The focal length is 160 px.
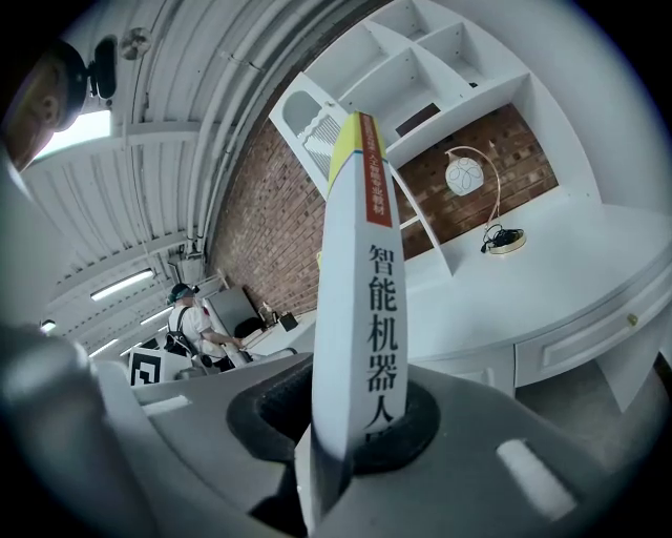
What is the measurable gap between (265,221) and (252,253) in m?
0.531

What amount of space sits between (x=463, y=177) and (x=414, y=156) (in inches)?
12.42

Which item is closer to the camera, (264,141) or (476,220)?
(476,220)

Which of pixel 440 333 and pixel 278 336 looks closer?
pixel 440 333

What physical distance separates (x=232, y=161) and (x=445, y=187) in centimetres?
200.8

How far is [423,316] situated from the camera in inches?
16.75

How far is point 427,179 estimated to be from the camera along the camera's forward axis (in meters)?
0.672

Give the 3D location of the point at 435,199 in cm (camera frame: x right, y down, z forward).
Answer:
(50.4, -36.1, 69.1)

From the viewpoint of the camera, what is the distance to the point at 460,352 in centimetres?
24.3

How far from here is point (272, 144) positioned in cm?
106.8

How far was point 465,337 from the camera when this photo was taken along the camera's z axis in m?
0.261

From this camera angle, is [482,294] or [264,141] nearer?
[482,294]

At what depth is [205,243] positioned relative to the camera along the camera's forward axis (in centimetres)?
256.5

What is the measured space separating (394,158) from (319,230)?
0.718 metres

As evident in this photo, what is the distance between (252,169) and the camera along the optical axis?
1285mm

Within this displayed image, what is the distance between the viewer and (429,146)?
22.12 inches

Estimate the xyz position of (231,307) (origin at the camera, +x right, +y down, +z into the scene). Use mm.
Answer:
(-1446, 514, 1948)

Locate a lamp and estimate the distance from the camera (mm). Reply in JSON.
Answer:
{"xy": [468, 176], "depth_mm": 378}
